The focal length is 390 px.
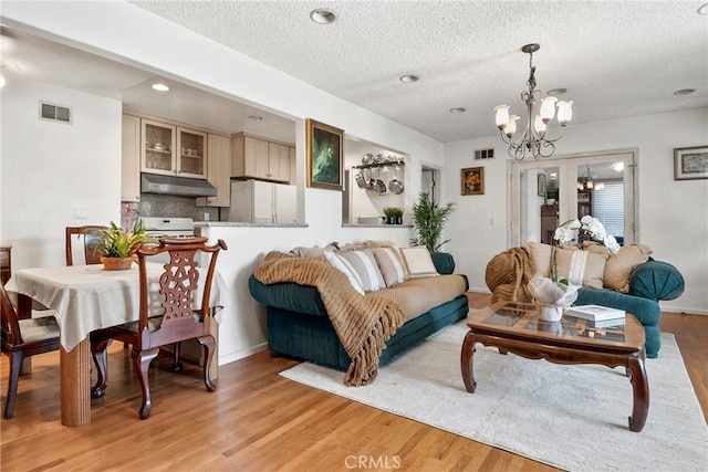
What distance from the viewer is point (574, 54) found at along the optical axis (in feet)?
10.3

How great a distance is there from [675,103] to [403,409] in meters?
4.79

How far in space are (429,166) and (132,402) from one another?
5.06 meters

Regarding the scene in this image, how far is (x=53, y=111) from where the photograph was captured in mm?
3654

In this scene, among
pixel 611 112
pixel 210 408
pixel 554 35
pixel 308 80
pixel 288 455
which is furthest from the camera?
pixel 611 112

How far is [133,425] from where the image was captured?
2002 millimetres

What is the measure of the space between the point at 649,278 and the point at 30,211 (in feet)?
17.4

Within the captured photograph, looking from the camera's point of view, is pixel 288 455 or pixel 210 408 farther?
pixel 210 408

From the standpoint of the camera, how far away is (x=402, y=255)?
416 cm

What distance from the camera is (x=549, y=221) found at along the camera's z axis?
18.6 ft

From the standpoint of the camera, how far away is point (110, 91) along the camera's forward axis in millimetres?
3789

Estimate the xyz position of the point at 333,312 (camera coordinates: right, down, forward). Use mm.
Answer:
(-132, 492, 2506)

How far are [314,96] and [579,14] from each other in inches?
89.6

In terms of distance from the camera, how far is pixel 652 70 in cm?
348

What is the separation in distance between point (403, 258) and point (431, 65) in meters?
1.88

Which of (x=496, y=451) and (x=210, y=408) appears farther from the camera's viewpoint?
(x=210, y=408)

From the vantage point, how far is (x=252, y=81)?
320 centimetres

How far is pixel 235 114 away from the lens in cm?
457

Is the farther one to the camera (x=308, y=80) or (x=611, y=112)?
(x=611, y=112)

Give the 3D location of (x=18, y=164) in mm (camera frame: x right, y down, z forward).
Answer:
(-2974, -637, 3443)

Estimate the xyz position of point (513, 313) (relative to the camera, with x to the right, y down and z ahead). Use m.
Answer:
(1.08, 0.53, 2.64)

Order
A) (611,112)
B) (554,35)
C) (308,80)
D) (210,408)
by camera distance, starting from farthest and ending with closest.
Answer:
1. (611,112)
2. (308,80)
3. (554,35)
4. (210,408)

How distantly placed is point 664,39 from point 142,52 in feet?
12.1
